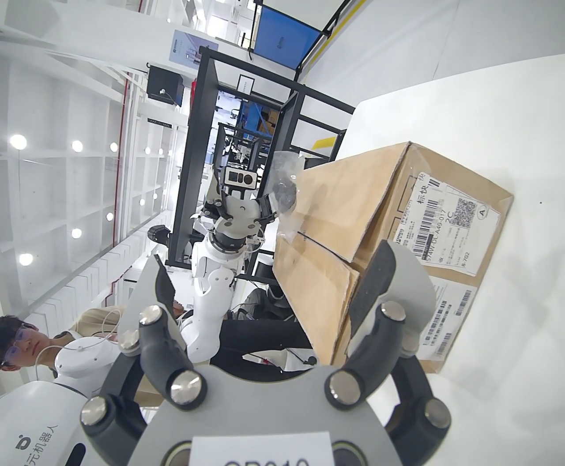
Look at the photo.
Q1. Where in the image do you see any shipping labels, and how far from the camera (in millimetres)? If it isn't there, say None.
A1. (441, 220), 213 mm

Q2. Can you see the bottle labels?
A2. No

